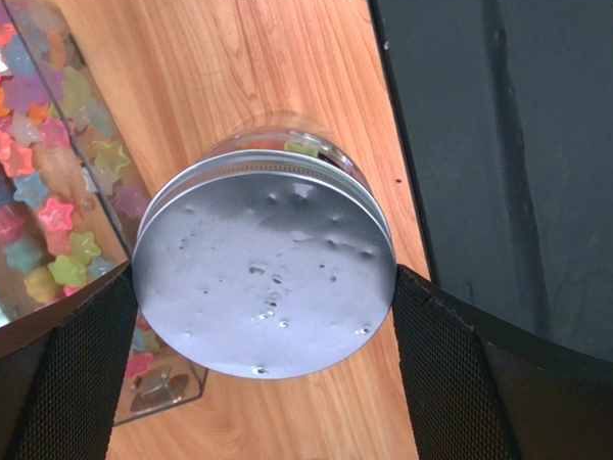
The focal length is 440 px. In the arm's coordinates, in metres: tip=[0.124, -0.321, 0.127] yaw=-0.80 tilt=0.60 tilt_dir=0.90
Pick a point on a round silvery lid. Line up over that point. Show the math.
Round silvery lid: at (263, 261)
Where the gripper would land: (265, 273)
Offset right in the picture ≈ 0.001 m
Offset up in the picture ≈ 0.012 m
Picture right, in the arm's axes = (cos(yaw), sin(yaw)) = (cos(-0.80), sin(-0.80)) = (0.697, -0.717)
Picture up, in the arm's axes = (-sin(yaw), cos(yaw)) = (0.717, 0.697)
Move = offset right × picture right + offset up × picture up = 0.001 × (0.697, -0.717) + 0.012 × (0.717, 0.697) = (0.009, 0.008) m
Goal = tip + move = (0.124, -0.321) + (0.009, 0.008) = (0.133, -0.313) m
Distance to move = √(0.009² + 0.008²) = 0.012 m
Lined up before the move (within 0.02 m)? 0.012 < 0.02, so yes
